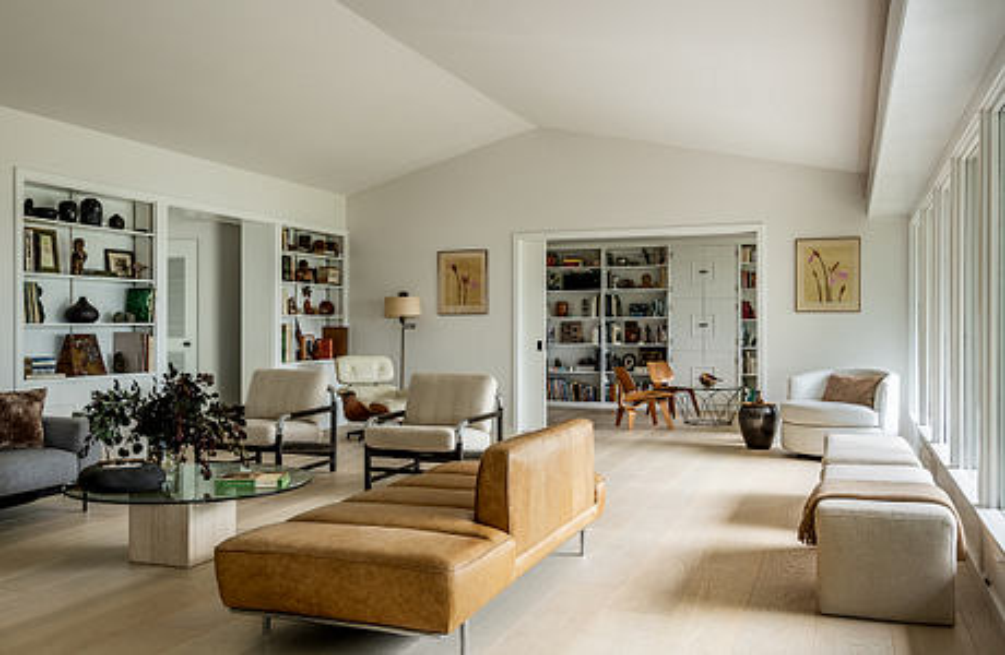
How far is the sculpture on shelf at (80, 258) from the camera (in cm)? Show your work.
Edge pixels: (80, 237), (77, 275)
Real size ≈ 29.3 cm
Size in the image = √((80 − 77)² + (275 − 237)²) = 38 px
Focal length ≈ 880 px
Depth = focal length × real size / size in the image = 880 × 29.3 / 38 = 678.5 cm
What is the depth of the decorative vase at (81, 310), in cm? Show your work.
Edge pixels: (64, 314), (99, 313)
Real size ≈ 27.9 cm
Size in the image = √((99 − 64)² + (314 − 313)²) = 35 px
Depth = focal length × real size / size in the image = 880 × 27.9 / 35 = 701.5 cm
